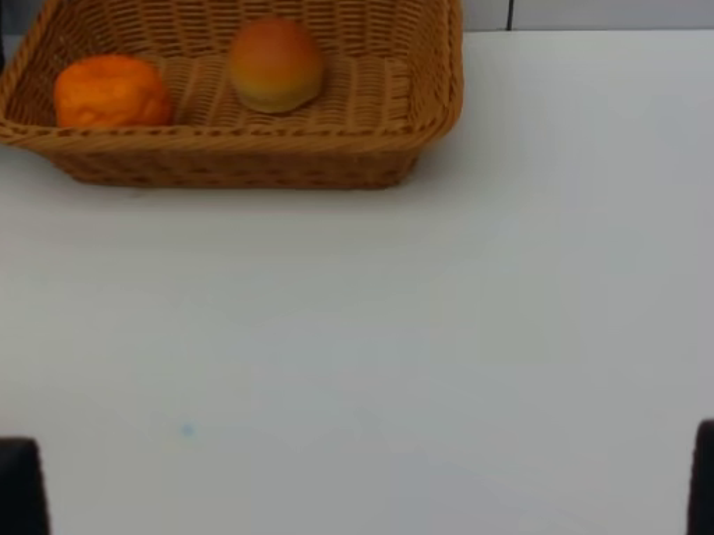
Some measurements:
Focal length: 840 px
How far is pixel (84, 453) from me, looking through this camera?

42.4 cm

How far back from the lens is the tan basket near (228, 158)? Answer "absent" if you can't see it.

50.8 cm

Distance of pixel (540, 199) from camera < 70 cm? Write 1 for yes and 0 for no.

1

